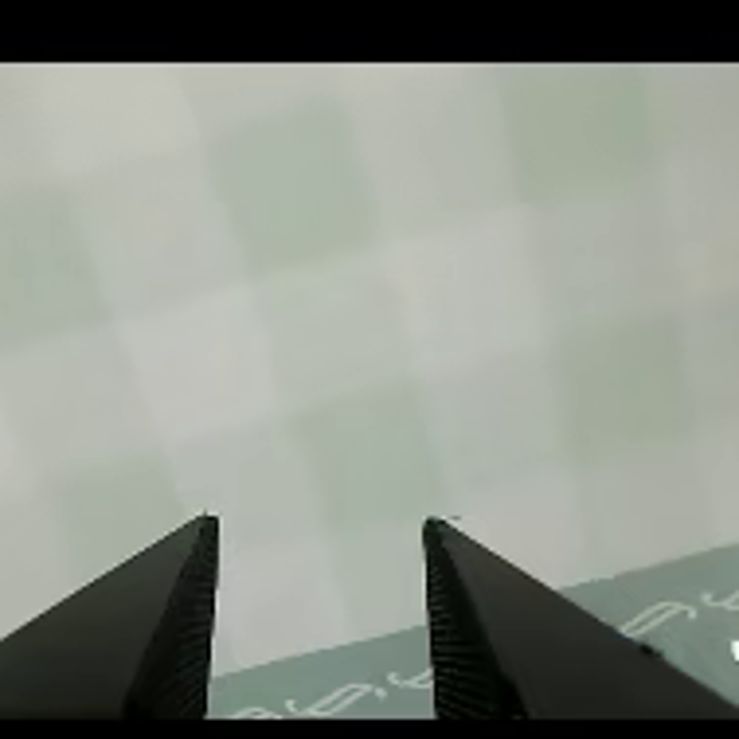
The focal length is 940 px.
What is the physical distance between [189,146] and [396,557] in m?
0.137

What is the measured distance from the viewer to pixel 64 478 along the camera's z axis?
0.896 ft

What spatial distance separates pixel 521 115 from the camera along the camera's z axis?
252 mm

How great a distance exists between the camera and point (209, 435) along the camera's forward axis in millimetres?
273

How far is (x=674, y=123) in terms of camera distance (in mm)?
257

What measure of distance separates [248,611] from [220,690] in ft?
0.099

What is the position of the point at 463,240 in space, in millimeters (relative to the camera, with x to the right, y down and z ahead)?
(26, -36, 262)

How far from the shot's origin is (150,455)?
27.3 centimetres

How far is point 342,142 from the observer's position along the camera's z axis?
25.0 cm

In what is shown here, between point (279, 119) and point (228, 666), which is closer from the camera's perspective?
point (279, 119)

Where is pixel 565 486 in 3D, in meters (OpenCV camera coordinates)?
(0.060, 0.036, 0.289)

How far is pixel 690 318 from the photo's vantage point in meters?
0.276

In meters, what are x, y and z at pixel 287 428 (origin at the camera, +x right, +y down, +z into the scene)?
(-0.024, 0.017, 0.275)

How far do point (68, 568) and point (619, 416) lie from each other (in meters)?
0.173

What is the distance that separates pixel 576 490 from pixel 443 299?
0.075m

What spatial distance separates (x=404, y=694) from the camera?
305mm

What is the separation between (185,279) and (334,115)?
0.060 m

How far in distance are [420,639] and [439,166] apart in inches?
5.84

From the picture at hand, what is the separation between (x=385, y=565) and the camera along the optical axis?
291 millimetres
